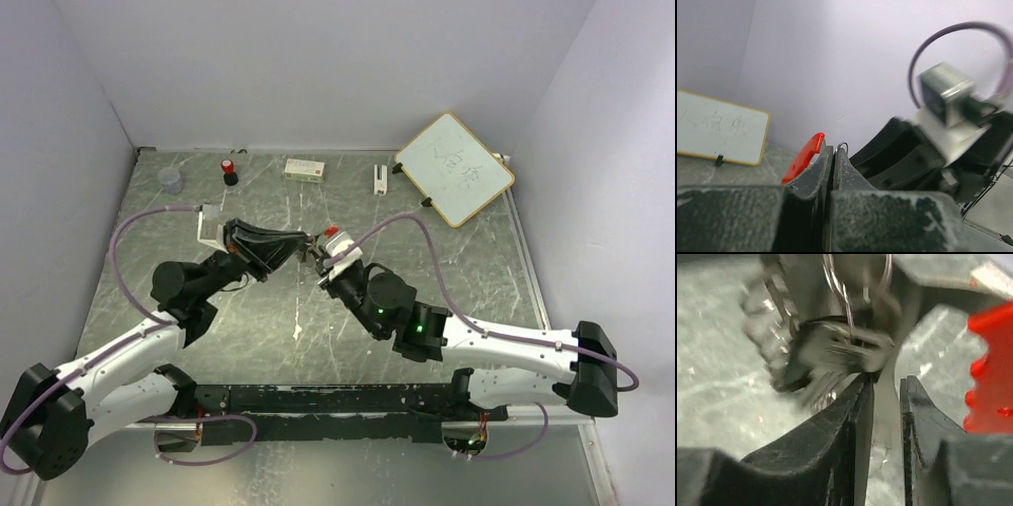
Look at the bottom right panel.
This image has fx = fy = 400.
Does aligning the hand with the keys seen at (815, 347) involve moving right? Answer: No.
